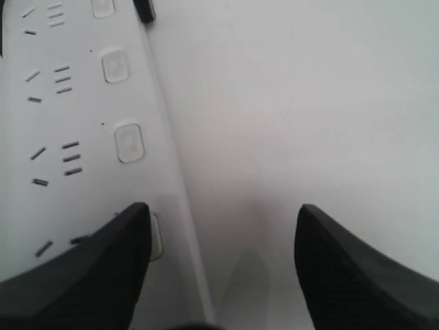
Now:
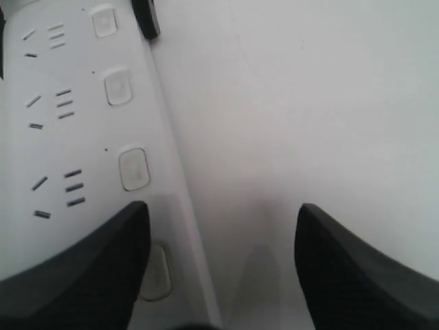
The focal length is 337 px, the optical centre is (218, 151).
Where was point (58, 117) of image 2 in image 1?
[56, 92]
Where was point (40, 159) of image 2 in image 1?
[39, 131]
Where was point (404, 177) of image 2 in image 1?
[379, 159]
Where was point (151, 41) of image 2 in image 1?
[147, 24]
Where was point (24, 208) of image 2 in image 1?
[22, 176]
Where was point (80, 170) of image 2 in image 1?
[77, 143]
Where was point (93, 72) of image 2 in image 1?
[91, 51]
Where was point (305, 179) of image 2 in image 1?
[289, 159]
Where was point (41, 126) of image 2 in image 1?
[40, 100]
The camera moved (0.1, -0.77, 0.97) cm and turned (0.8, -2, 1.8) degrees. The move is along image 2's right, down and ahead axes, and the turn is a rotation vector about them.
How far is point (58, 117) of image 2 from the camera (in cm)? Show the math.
In image 1: (56, 92)
Lens distortion: small
With the camera's turn undone = (56, 92) rotated by (-0.8, 2, -1.8) degrees = (69, 103)
Shift in y = 103 − 117 = -14 px
Pixels from centre = 103 − 151 = -48 px
Depth = (focal length × move down − pixels from centre × move ahead) ÷ shift = (337 × (-0.77) − (-48) × 0.97) ÷ (-14) = (-259.49 − (-46.56)) ÷ (-14) = -212.93 ÷ (-14) = 15.2 cm
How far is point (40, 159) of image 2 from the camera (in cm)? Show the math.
In image 1: (39, 131)
Lens distortion: small
With the camera's turn undone = (39, 131) rotated by (-0.8, 2, -1.8) degrees = (53, 141)
Shift in y = 141 − 159 = -18 px
Pixels from centre = 141 − 151 = -10 px
Depth = (focal length × move down − pixels from centre × move ahead) ÷ shift = (337 × (-0.77) − (-10) × 0.97) ÷ (-18) = (-259.49 − (-9.7)) ÷ (-18) = -249.79 ÷ (-18) = 13.9 cm
